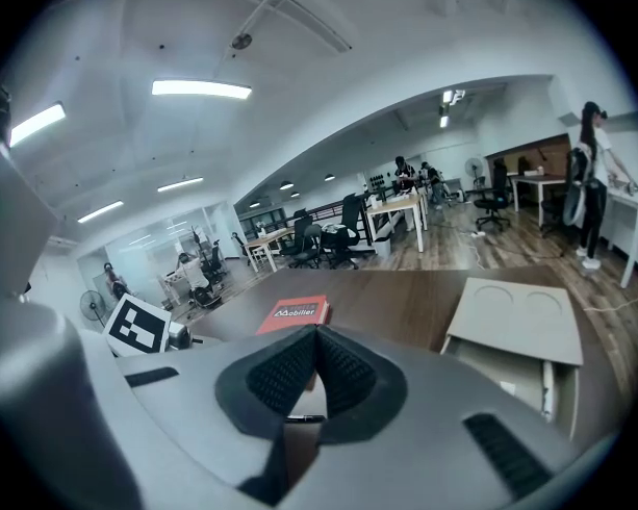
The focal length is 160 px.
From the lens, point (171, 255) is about 342.7 centimeters away.
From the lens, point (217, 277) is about 419.8 centimeters away.
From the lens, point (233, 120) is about 248.1 centimeters away.
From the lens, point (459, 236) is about 199.0 centimeters away.
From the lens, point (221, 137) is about 289.8 centimeters away.
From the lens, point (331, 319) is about 40.1 centimeters away.
